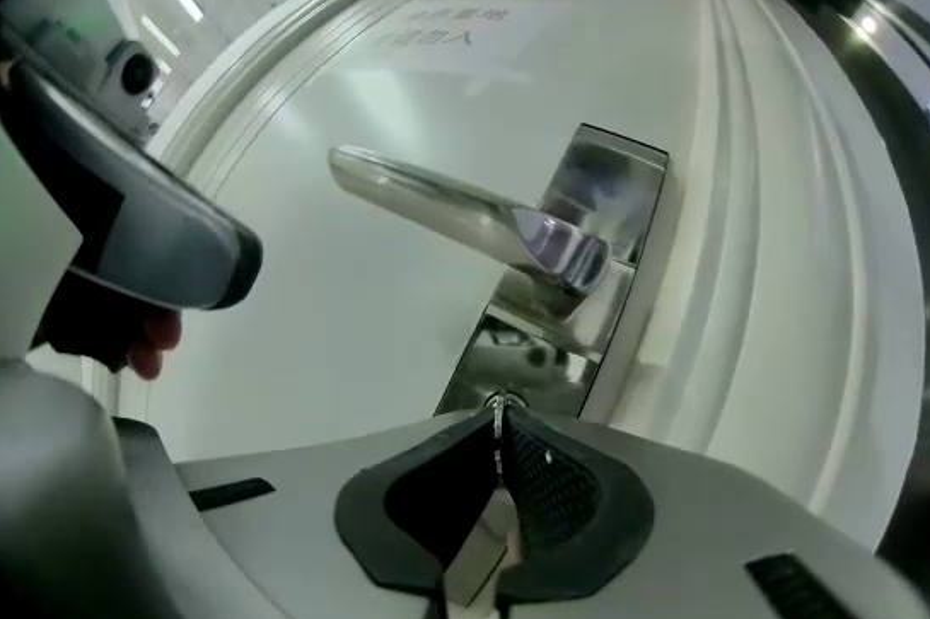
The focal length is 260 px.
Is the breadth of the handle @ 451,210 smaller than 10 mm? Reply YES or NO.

NO

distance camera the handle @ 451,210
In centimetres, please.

Around 9.2 cm.

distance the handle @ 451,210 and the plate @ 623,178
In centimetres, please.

They're about 12.7 cm apart.

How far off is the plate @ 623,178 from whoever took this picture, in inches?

It's roughly 6.1 in from the lens.

